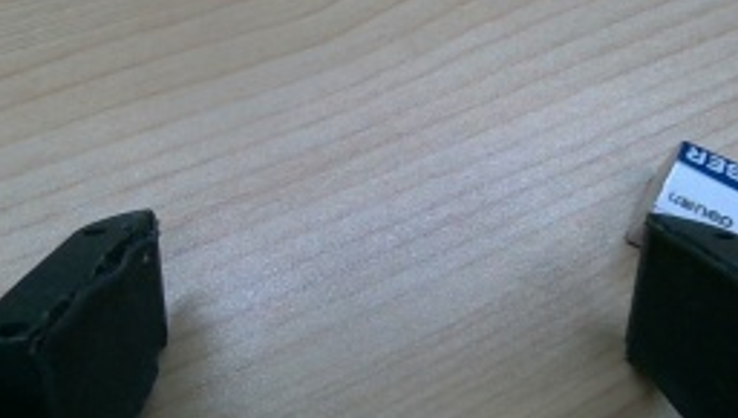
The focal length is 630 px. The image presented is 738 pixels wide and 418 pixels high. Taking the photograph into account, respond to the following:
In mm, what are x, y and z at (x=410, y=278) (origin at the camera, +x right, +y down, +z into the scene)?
(7, 12, 109)

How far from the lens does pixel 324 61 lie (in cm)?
13.1

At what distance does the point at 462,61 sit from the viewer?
133 mm

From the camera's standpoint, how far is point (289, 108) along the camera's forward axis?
12.5 centimetres

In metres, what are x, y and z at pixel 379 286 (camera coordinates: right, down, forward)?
(0.002, 0.013, 0.108)

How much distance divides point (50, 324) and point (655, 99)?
119mm

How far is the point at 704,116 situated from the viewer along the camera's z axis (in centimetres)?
12.9

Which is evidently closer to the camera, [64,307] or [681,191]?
[64,307]

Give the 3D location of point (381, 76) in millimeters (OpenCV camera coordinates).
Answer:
(2, -27, 130)

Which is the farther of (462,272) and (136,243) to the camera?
(462,272)

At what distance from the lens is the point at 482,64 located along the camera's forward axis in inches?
5.23

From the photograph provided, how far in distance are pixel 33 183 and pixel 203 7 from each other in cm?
5.3

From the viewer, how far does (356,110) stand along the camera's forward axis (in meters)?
0.12

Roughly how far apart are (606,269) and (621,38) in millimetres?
56

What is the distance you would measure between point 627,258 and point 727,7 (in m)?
0.07

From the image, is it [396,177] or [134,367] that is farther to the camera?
[396,177]

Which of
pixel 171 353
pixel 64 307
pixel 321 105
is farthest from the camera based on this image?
pixel 321 105

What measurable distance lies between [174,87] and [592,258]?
87 mm

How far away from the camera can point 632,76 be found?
133mm

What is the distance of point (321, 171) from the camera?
118mm

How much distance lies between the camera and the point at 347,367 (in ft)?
0.33

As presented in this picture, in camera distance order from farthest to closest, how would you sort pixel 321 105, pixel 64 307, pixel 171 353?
1. pixel 321 105
2. pixel 171 353
3. pixel 64 307

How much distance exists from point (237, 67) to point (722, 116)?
0.10m
